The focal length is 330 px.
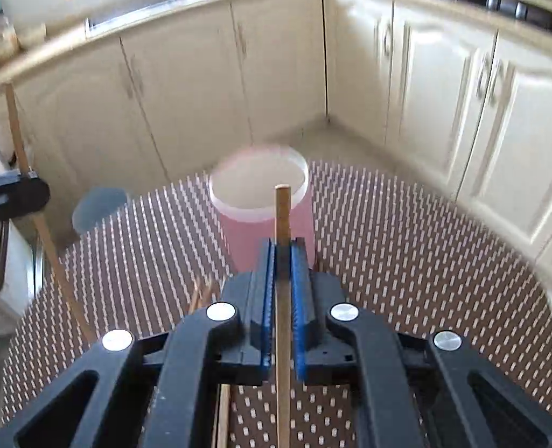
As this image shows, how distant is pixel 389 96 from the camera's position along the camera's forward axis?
1178 mm

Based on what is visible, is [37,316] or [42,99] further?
[42,99]

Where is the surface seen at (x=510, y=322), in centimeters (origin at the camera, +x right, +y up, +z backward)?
(21.2, -10.2, -24.2)

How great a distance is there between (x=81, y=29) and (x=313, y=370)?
4.597ft

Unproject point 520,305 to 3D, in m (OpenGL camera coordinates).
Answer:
(0.230, -0.090, -0.250)

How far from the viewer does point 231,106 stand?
1315 millimetres

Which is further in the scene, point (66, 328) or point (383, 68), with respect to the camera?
point (383, 68)

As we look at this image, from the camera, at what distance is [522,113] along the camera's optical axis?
2.326 ft

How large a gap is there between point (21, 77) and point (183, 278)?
1.011 m

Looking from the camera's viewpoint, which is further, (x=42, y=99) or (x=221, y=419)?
(x=42, y=99)

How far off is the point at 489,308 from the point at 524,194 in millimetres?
832

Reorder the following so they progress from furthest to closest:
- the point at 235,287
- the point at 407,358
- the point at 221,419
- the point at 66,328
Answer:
the point at 66,328, the point at 221,419, the point at 235,287, the point at 407,358

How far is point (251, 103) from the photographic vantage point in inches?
53.38

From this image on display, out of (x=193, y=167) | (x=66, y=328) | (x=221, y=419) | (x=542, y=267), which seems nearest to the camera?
(x=221, y=419)

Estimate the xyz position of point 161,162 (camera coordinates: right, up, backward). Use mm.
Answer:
(-477, 244, -1305)

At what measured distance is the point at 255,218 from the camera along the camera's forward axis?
0.219 metres

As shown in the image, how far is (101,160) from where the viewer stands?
3.774ft

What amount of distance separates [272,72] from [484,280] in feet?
4.153

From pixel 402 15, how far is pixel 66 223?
1544 millimetres

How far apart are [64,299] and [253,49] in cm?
118.2

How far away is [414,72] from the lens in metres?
0.998

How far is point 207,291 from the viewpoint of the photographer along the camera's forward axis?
1.028 feet

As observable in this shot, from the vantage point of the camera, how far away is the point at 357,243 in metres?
0.331
